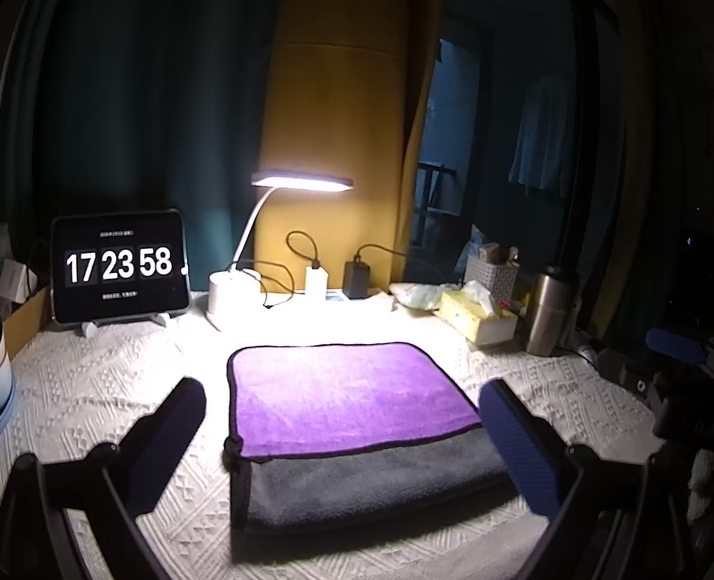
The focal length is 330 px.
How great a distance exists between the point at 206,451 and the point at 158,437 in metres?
0.249

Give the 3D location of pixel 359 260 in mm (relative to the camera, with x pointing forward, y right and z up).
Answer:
(628, 5, 57)

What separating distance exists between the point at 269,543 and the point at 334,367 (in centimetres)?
27.6

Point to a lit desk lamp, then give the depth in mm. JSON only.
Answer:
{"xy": [301, 181], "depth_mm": 404}

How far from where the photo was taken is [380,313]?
0.658m

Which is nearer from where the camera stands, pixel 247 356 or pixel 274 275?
pixel 247 356

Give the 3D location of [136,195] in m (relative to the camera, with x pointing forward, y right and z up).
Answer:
(0.480, -0.397, 0.173)

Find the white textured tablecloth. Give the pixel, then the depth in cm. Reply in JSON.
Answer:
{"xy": [90, 399], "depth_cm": 27.5}

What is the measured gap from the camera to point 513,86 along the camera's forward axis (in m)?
1.785

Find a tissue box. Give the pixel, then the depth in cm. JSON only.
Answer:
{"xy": [476, 312], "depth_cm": 53.7}

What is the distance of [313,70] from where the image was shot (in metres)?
0.478

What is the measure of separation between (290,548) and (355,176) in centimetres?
57.0

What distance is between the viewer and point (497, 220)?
7.246 feet

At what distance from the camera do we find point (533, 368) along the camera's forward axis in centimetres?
50.8

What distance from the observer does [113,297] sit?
16.87 inches

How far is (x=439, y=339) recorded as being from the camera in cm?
58.6

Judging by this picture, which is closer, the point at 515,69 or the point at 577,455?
the point at 577,455

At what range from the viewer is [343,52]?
1.534 feet

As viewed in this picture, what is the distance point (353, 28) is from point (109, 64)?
1.469ft

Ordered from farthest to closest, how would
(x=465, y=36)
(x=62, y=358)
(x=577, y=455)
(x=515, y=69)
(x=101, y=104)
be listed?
(x=465, y=36), (x=515, y=69), (x=101, y=104), (x=62, y=358), (x=577, y=455)

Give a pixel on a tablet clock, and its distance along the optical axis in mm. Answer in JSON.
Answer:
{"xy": [119, 264], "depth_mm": 442}
